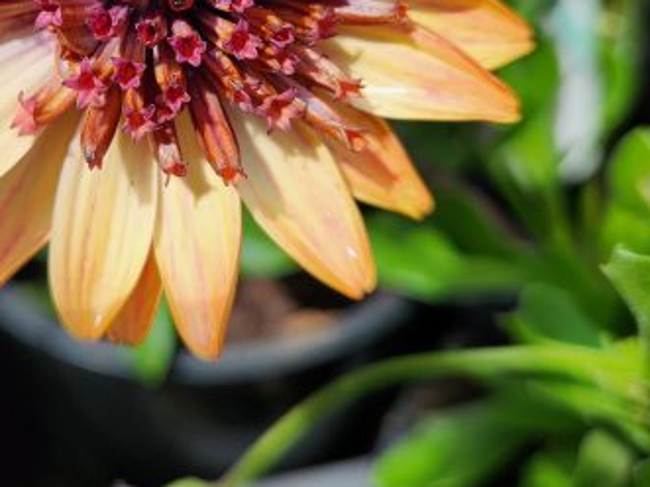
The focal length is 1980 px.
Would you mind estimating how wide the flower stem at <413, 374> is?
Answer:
2 mm
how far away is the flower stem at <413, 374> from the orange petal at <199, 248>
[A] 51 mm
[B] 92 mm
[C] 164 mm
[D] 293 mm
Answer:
A
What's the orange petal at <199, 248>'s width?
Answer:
7 mm
